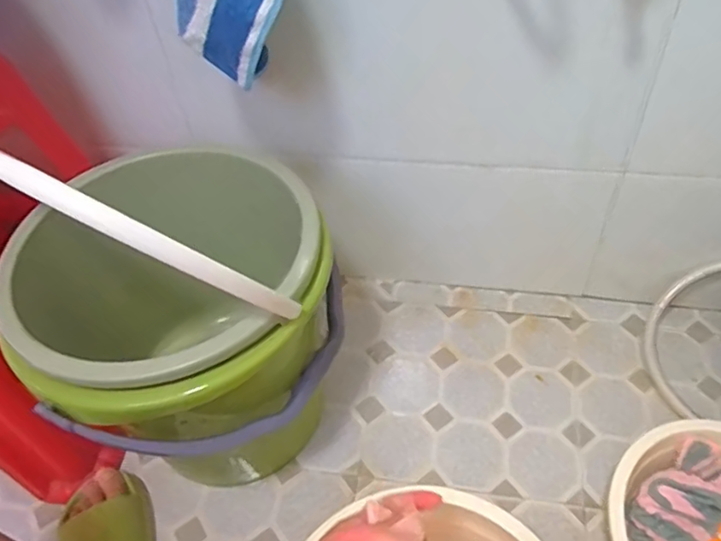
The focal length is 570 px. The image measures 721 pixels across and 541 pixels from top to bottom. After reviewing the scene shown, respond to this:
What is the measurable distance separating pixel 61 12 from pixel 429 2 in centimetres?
48.5

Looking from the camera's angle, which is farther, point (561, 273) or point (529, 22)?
point (561, 273)

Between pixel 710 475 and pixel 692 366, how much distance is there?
8.22 inches

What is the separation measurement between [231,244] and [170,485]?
348 mm

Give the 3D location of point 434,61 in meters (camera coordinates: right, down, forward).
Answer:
(0.090, -0.253, 0.691)

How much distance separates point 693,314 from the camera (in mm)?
887

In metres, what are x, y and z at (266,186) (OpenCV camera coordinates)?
(-0.132, -0.120, 0.834)

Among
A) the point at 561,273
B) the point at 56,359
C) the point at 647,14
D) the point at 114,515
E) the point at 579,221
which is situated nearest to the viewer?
the point at 56,359

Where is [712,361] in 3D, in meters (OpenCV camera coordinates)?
(0.524, 0.135, 0.821)

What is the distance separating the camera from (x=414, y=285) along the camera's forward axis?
0.973 m

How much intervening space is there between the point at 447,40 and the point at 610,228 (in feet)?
1.217

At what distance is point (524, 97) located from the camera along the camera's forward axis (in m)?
0.689

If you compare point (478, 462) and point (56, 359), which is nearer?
point (56, 359)

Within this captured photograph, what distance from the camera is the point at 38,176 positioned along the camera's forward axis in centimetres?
41.9

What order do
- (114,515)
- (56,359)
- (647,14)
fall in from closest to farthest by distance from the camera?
(56,359) < (647,14) < (114,515)

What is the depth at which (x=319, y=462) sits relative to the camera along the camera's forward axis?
0.791 m

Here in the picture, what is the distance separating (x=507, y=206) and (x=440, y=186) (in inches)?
4.14

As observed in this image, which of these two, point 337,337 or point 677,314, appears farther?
point 677,314

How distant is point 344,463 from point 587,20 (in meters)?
0.621

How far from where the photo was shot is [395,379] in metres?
0.862

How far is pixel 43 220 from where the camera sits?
0.632m

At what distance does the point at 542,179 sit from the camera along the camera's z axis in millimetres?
777

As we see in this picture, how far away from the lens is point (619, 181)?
75.0cm
